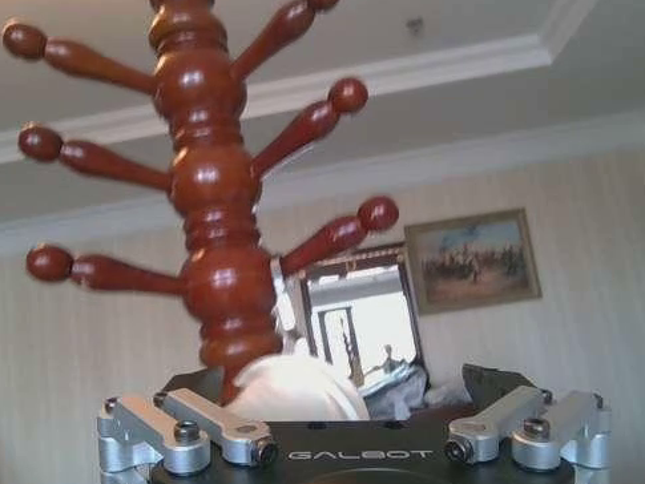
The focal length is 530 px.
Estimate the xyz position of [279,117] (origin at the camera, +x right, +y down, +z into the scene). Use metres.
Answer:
(-0.224, -0.653, 2.769)

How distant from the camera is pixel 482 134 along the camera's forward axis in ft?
11.57

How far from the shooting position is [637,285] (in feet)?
11.16

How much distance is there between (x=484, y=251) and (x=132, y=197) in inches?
95.45

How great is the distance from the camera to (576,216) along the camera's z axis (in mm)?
3518

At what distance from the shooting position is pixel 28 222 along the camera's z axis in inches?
145.99

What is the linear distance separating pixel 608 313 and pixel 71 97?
3.38 meters

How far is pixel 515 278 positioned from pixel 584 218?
0.63 m

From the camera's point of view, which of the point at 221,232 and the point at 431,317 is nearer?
the point at 221,232

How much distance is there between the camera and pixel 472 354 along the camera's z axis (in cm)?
336.4

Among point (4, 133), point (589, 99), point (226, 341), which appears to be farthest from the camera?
point (589, 99)

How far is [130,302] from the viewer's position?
353.3cm

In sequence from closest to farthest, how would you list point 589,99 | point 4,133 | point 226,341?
point 226,341 → point 4,133 → point 589,99

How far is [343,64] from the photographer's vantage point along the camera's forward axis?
8.573ft

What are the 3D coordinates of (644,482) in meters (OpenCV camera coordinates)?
(1.969, 1.470, 3.163)

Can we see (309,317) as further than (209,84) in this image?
Yes

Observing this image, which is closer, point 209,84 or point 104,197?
point 209,84

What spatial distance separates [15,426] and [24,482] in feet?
1.21

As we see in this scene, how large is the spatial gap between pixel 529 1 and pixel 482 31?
9.67 inches

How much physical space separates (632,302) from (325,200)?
6.946 feet

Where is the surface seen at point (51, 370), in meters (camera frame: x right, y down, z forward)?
(-1.855, 0.879, 3.517)

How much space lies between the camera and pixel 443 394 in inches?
115.98

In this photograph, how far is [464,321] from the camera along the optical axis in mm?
3424
